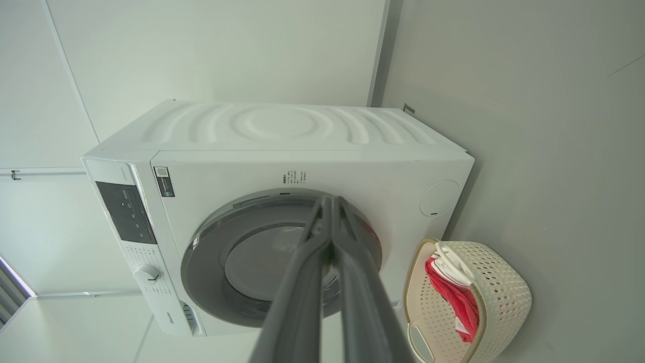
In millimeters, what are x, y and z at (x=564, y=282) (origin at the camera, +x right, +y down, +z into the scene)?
(420, 142, 402)

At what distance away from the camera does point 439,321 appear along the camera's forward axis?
1.858ft

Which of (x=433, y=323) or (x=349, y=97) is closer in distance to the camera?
(x=433, y=323)

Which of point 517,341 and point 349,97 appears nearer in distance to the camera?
point 517,341

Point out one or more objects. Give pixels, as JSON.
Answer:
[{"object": "door", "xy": [242, 262]}, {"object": "basket", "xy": [499, 297]}]

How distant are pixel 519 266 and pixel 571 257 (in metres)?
0.101

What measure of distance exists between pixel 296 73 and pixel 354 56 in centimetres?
24.4

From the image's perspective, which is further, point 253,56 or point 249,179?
point 253,56

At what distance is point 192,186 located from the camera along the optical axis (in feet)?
1.544

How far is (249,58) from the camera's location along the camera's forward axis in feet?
3.047

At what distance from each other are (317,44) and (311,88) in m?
0.161

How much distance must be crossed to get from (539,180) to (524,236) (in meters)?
0.112

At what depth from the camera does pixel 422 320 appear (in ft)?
1.973

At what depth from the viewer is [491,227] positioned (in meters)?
0.560

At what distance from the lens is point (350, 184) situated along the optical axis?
0.519 m

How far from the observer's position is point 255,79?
0.970 meters

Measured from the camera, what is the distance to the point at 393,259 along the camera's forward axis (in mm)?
654

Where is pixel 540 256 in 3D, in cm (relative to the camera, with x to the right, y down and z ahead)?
(41.5, 10.6, 44.5)
